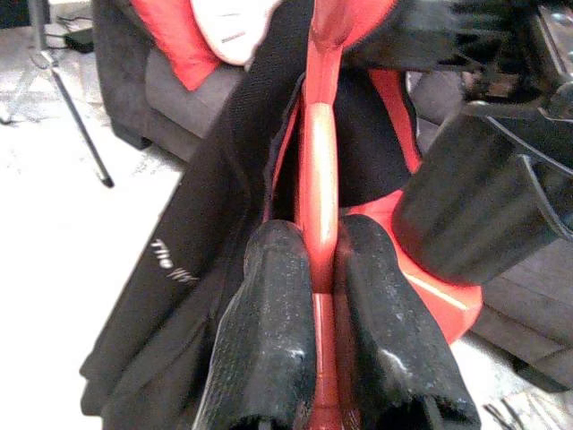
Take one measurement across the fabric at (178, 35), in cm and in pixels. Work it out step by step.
True size ≈ 10.4 cm
Edge pixels: (159, 47), (196, 25)
Size in pixels = √((196 - 159)² + (47 - 25)²) = 43 px
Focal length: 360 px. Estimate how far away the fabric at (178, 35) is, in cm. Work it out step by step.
Depth = focal length · true size / size in pixels = 360 · 10.4 / 43 = 87.1 cm
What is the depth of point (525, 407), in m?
1.05
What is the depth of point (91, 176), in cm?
105.6
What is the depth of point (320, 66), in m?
0.09
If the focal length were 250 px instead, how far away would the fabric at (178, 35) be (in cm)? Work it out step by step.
Depth = focal length · true size / size in pixels = 250 · 10.4 / 43 = 60.5 cm
